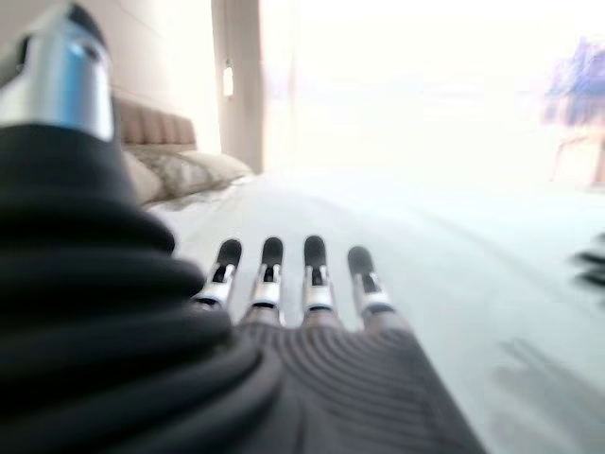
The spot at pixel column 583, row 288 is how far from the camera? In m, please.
0.290 meters

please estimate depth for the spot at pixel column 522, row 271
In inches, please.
12.4 inches

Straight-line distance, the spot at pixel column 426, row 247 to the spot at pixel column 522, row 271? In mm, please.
90 millimeters

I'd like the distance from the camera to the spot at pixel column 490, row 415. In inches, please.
8.3 inches

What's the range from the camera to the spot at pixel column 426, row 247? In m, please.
0.358 meters

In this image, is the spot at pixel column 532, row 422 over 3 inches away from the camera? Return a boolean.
true

